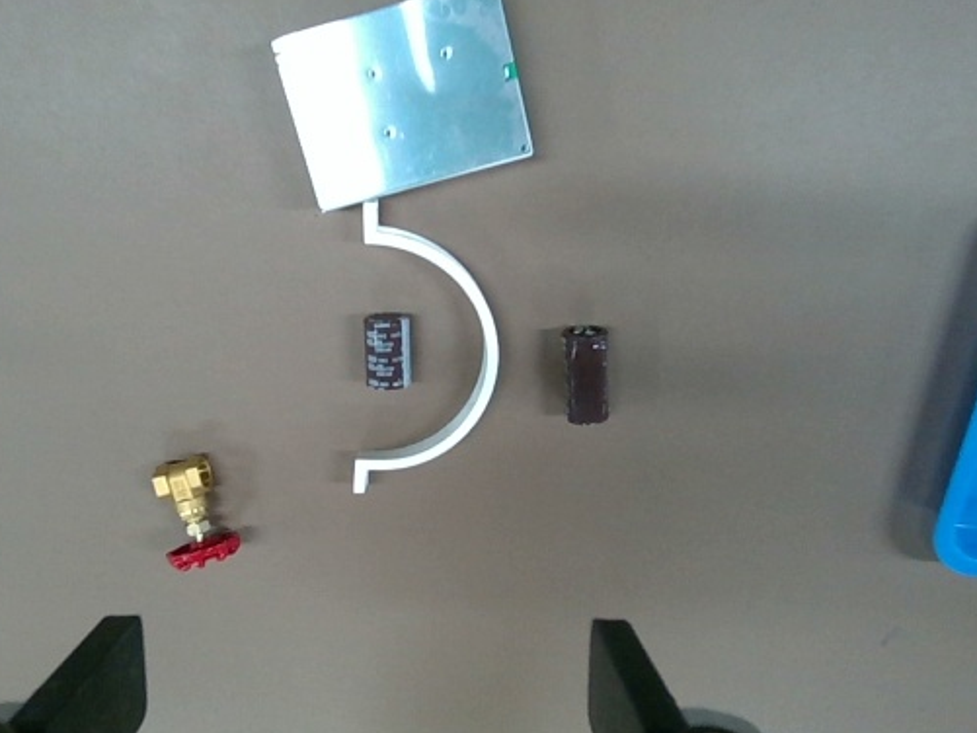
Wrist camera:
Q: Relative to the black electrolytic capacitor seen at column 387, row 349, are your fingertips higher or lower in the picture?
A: Lower.
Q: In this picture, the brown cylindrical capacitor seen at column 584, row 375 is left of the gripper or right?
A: Right.
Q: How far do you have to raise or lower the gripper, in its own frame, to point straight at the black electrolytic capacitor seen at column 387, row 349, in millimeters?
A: Up: 50 millimeters.
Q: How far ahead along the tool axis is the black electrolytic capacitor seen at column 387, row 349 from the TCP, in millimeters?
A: 329 millimeters.
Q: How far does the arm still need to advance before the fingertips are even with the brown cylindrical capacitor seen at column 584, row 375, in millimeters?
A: 334 millimeters.
